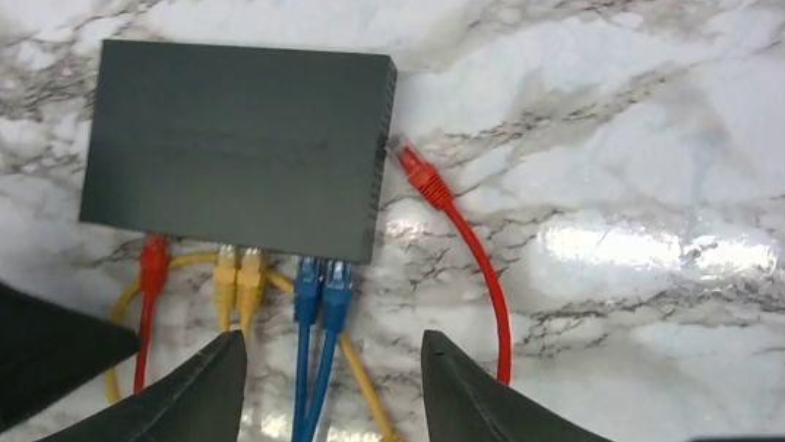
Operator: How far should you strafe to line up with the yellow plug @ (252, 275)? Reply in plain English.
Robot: For the yellow plug @ (252, 275): 45 mm left.
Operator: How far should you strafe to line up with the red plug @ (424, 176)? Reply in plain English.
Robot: For the red plug @ (424, 176): 41 mm right.
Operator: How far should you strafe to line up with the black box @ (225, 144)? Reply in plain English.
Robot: For the black box @ (225, 144): 57 mm left.
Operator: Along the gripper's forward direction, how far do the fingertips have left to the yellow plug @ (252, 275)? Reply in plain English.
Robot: 106 mm in the pointing direction.
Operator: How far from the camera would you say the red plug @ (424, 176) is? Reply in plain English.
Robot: It's about 279 mm away.
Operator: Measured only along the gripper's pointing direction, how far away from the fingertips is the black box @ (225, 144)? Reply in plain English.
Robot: Approximately 152 mm.
